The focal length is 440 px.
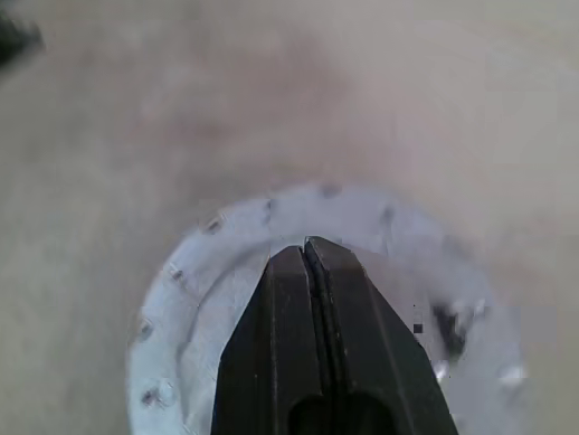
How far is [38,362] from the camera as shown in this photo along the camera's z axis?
165 millimetres

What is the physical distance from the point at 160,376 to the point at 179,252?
0.033 m

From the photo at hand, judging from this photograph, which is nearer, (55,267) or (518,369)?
(518,369)

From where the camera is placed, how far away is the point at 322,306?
69mm

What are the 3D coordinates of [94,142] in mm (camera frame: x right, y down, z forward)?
(-108, -42, 237)

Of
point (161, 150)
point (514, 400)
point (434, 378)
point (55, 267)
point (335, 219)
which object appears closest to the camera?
point (434, 378)

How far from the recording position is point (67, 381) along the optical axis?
157 mm

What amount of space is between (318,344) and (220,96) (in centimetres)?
20.1

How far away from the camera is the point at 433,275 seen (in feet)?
0.369

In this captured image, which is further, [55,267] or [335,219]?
[55,267]

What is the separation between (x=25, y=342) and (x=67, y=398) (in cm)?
3.6

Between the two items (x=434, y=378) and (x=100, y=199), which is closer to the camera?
(x=434, y=378)

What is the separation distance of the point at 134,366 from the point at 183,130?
150mm

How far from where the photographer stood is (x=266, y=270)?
8.1 cm

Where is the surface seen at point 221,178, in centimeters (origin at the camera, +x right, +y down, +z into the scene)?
(-3.2, -1.8, 20.5)

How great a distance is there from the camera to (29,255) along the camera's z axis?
0.200 meters

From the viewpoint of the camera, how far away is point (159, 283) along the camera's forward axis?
115 millimetres

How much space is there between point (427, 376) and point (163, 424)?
6.6cm

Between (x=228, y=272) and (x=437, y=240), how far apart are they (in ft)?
0.183

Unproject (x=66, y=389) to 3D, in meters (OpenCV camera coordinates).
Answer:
(-0.082, 0.063, 0.155)

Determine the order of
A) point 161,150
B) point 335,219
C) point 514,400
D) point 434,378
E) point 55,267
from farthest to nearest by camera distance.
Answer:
point 161,150 > point 55,267 > point 335,219 > point 514,400 > point 434,378

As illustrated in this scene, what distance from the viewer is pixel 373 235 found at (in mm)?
117

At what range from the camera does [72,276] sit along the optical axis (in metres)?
0.187
